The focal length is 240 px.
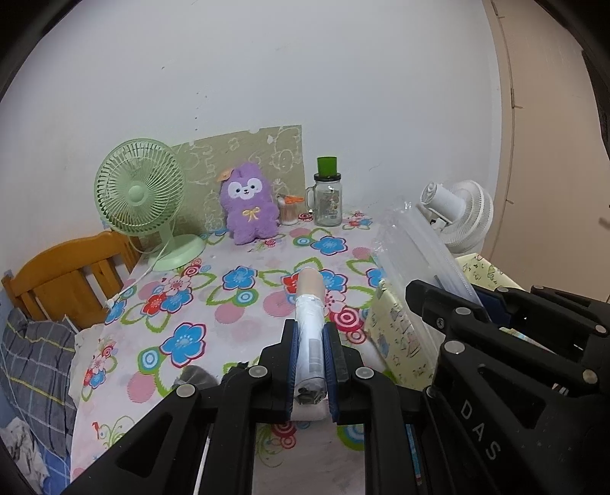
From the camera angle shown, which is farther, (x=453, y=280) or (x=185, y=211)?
(x=185, y=211)

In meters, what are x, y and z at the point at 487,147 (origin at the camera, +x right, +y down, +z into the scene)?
(0.890, -0.592, 0.797)

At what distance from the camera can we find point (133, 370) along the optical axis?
0.262 metres

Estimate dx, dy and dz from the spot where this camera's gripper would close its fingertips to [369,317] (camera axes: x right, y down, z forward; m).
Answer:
(0.080, 0.032, 0.164)

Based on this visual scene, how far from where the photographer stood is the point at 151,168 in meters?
0.358

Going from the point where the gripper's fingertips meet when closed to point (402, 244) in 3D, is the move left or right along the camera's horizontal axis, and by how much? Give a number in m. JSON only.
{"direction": "right", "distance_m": 0.057}

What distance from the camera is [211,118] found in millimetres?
512

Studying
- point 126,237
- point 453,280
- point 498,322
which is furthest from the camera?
point 126,237

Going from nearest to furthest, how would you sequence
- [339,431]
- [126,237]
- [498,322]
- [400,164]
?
[498,322], [339,431], [126,237], [400,164]

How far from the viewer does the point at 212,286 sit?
1.439 feet

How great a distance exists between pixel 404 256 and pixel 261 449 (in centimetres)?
23.4

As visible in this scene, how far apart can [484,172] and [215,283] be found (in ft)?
4.164

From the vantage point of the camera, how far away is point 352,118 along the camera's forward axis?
622 millimetres

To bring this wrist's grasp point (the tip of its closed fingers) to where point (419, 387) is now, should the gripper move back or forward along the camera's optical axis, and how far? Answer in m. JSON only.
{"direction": "forward", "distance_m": 0.059}

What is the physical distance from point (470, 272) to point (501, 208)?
39.36 inches

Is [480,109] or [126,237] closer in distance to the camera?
[126,237]

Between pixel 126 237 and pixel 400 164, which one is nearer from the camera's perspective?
pixel 126 237

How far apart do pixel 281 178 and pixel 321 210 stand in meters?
0.171

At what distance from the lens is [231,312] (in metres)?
0.375

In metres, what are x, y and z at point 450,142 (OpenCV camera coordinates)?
(0.596, -0.516, 0.745)

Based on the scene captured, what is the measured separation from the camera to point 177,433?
4.4 cm

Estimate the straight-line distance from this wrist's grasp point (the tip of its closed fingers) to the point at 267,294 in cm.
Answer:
28.9

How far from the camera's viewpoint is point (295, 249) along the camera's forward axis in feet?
1.760

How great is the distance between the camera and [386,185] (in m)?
0.775

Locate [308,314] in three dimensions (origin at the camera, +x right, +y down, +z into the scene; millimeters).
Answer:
(0, 27, 131)

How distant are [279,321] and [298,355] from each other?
254 mm

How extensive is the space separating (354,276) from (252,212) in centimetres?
29.8
